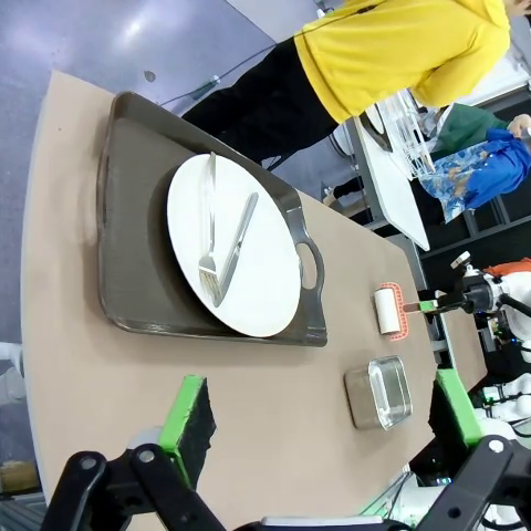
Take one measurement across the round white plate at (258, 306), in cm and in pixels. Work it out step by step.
Real size ≈ 25.1 cm
Opposite edges: (186, 161), (280, 330)
Size in pixels = √((280 − 186)² + (330 − 161)²) = 193 px
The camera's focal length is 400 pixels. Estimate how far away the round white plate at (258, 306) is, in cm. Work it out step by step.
Distance = focal length × real size / size in pixels = 400 × 25.1 / 193 = 52.0 cm
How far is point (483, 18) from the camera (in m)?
0.80
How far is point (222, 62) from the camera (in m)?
2.46
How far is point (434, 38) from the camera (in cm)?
86.4
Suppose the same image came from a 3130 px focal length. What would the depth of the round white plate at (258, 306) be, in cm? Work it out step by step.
Distance = focal length × real size / size in pixels = 3130 × 25.1 / 193 = 407.1 cm
